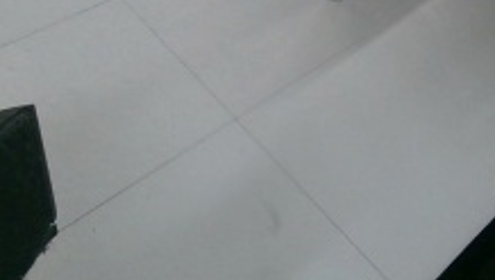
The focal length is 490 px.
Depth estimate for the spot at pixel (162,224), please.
Relative to the camera, the spot at pixel (162,224) sits at a depth of 19.3 centimeters.
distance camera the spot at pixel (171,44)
The spot at pixel (171,44) lies at roughly 24.4 centimeters from the camera.
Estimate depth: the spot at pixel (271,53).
From where the picture was taken, the spot at pixel (271,53) is about 24.9 centimeters away.
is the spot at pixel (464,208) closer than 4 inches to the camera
No.
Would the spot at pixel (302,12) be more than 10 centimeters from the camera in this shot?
Yes.
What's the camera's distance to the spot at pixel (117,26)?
The range from the camera to the spot at pixel (117,26) is 24.5 centimeters.
